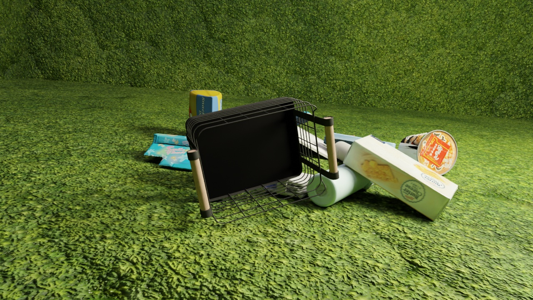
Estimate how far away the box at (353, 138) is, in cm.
117.6
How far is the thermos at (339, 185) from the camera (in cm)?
80.1
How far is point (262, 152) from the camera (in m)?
0.59
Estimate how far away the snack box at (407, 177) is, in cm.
77.1
